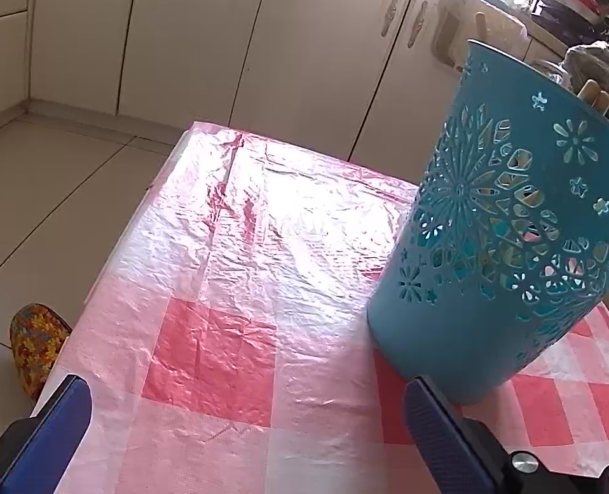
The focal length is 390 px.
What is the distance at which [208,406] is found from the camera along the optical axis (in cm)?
14.7

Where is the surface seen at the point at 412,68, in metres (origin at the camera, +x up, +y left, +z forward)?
(0.500, -0.318, 0.996)

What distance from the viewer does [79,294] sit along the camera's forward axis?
673mm

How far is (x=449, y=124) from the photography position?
165 millimetres

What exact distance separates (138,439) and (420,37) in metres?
1.11

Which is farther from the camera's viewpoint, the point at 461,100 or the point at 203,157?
the point at 203,157

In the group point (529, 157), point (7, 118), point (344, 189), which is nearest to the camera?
point (529, 157)

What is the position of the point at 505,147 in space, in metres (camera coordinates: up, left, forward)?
(0.038, -0.077, 0.131)

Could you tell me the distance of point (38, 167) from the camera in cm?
90.9

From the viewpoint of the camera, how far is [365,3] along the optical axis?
901 millimetres

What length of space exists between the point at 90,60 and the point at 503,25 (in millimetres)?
1185

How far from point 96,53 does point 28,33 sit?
0.28 m

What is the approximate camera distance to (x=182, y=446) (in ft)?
0.42

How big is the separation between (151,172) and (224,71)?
366 mm

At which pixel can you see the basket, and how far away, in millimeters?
(515, 238), 137 millimeters

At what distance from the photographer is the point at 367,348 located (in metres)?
0.21

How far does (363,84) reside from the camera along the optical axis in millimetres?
1040

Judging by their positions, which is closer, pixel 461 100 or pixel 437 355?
pixel 461 100
